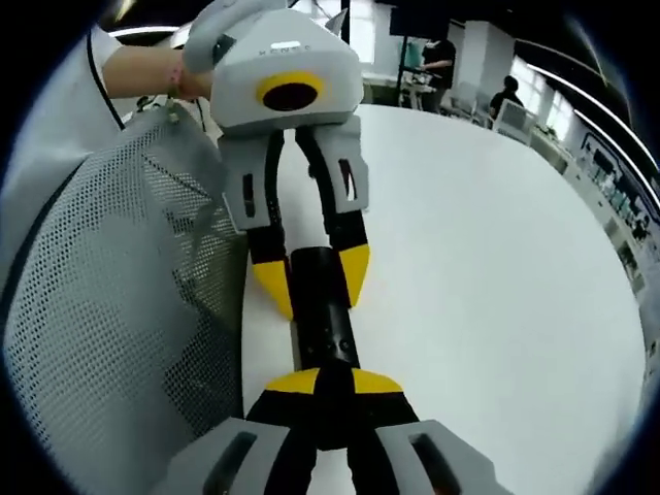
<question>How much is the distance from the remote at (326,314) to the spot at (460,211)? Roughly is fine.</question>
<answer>about 22cm</answer>
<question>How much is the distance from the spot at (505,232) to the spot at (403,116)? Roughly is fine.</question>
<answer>about 47cm</answer>
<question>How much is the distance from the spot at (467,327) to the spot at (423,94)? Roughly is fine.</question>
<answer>about 220cm</answer>
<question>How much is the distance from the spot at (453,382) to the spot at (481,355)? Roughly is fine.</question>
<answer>about 4cm</answer>
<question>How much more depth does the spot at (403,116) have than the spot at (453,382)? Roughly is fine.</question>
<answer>about 37cm</answer>
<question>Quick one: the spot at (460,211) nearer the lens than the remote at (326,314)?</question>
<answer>nope</answer>
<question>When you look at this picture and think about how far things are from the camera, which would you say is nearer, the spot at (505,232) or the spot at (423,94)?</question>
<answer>the spot at (505,232)</answer>
